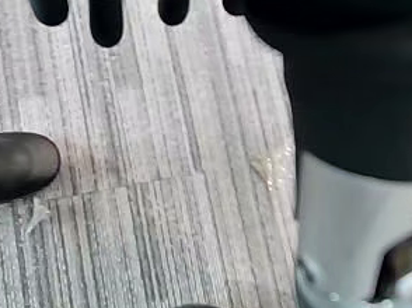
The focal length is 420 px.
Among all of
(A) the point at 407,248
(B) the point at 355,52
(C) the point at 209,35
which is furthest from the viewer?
(C) the point at 209,35

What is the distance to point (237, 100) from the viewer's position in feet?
1.759

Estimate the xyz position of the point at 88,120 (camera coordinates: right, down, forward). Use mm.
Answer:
(-127, -38, 449)

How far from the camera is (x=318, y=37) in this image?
54 mm

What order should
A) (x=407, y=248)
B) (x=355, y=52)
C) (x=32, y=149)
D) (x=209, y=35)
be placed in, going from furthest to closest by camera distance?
(x=209, y=35) → (x=32, y=149) → (x=407, y=248) → (x=355, y=52)

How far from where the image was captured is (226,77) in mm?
533

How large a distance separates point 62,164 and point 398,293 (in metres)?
0.387

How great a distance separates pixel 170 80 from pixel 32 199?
20.5 cm

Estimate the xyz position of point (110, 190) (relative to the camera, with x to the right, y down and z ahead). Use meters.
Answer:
(-0.103, 0.039, 0.451)

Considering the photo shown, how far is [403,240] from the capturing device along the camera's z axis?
0.257ft

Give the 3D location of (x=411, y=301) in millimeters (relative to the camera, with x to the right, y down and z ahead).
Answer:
(42, 30, 98)

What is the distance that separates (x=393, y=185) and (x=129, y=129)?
0.418 m

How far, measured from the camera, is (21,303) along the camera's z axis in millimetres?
404

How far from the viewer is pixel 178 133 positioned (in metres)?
0.494

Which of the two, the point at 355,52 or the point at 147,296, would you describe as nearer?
the point at 355,52

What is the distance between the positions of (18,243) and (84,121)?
0.458ft

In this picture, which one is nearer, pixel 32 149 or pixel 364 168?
pixel 364 168

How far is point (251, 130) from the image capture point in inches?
21.18

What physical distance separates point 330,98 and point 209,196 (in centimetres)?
44.4

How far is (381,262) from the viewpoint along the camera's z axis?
0.084 m

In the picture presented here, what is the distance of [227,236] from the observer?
50.4cm

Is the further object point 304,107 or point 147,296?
point 147,296

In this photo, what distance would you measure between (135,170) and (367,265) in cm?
39.5
